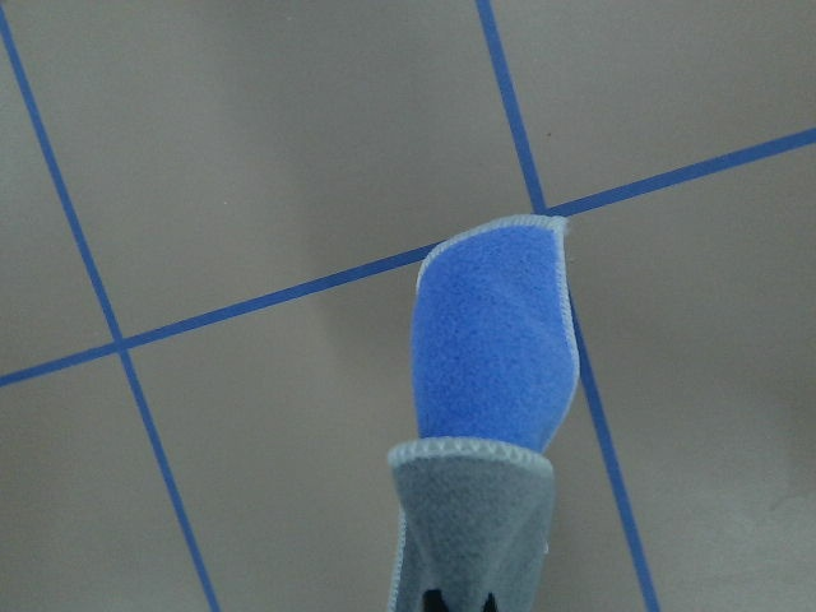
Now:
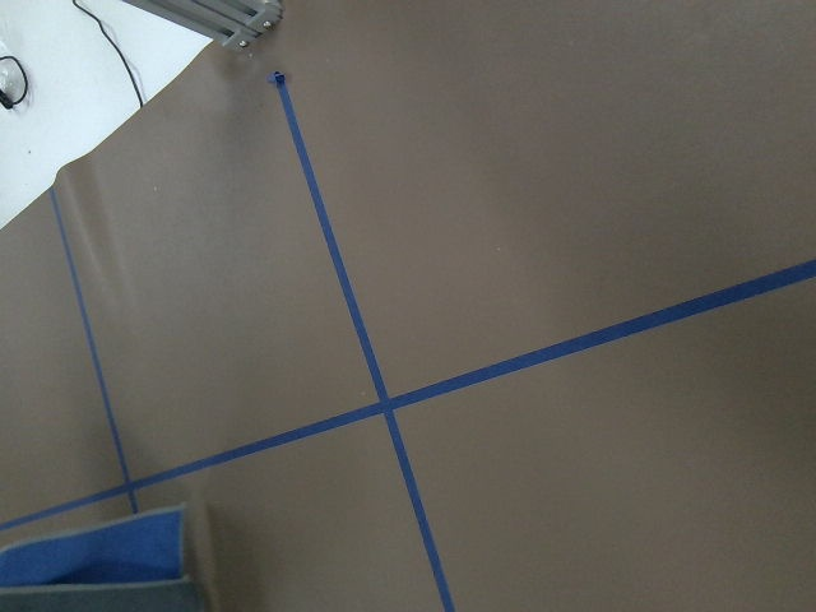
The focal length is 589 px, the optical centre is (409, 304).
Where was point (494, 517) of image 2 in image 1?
[221, 442]
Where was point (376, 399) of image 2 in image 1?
[111, 339]
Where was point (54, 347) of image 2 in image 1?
out of view
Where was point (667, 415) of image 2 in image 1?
[361, 352]
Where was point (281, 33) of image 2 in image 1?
out of view
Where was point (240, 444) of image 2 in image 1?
out of view
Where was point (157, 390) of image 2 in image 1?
out of view
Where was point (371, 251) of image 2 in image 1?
[103, 194]
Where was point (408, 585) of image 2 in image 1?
[145, 508]
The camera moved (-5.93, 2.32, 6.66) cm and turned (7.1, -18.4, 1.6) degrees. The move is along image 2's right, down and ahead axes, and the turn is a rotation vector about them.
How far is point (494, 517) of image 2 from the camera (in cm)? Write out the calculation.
Same point in image 1: (221, 442)
Lens distortion: small
Corrected for the turn = (221, 442) rotated by (-7.1, 18.4, -1.6) degrees = (418, 516)
Parallax in x = 418 - 494 = -76 px
Pixels from centre = 418 - 409 = 9 px
Depth = (focal length * move right - pixels from centre * move ahead) / parallax = (589 * (-5.93) - 9 * 6.66) / (-76) = (-3492.77 - 59.94) / (-76) = -3552.71 / (-76) = 46.7 cm
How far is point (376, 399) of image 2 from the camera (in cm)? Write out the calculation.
Same point in image 1: (111, 339)
Lens distortion: small
Corrected for the turn = (111, 339) rotated by (-7.1, 18.4, -1.6) degrees = (321, 412)
Parallax in x = 321 - 376 = -55 px
Pixels from centre = 321 - 409 = -88 px
Depth = (focal length * move right - pixels from centre * move ahead) / parallax = (589 * (-5.93) - (-88) * 6.66) / (-55) = (-3492.77 - (-586.08)) / (-55) = -2906.69 / (-55) = 52.8 cm
